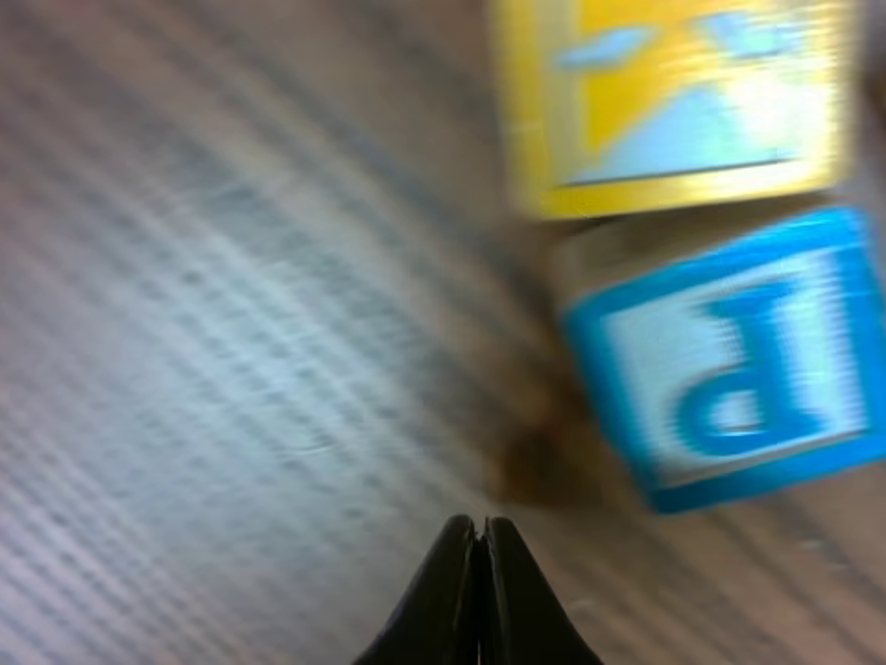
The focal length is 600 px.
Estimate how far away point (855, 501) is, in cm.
10.2
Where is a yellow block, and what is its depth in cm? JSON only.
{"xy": [676, 98], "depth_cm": 5.6}
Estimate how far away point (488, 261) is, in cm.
9.3
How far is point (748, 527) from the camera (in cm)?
10.6
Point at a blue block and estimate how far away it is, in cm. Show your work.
Pixel: (733, 344)
Edge pixels: (705, 221), (765, 491)
Size in pixels = √((765 - 705)² + (491 - 221)²) = 277 px
True size ≈ 3.2 cm
Distance from the camera = focal length × true size / size in pixels = 600 × 3.2 / 277 = 6.9 cm
